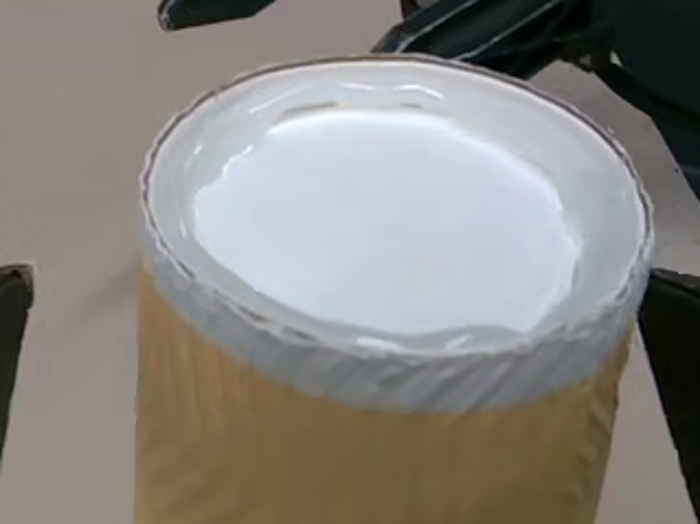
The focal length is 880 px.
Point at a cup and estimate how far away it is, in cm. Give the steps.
Pixel: (396, 262)
Edge pixels: (137, 401), (613, 415)
Size in pixels = √((613 − 137)² + (415 − 401)²) = 476 px
Actual size ≈ 5.9 cm
Depth = focal length × actual size / size in pixels = 880 × 5.9 / 476 = 10.9 cm
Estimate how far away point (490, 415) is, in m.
0.092
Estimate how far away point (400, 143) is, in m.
0.121
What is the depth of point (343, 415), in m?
0.092
